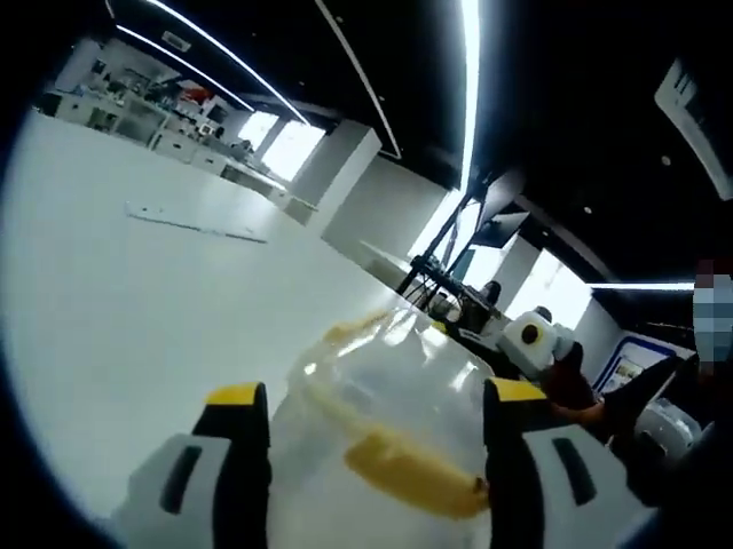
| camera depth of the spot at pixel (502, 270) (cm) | 467 |
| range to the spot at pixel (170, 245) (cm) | 20 |
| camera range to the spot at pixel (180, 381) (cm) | 10 |
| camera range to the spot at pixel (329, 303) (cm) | 36 |
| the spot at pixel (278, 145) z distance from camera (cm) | 602 |
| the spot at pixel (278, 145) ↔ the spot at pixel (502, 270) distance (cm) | 680 |
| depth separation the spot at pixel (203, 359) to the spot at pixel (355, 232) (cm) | 538 |
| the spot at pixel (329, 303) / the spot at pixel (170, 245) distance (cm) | 24 |
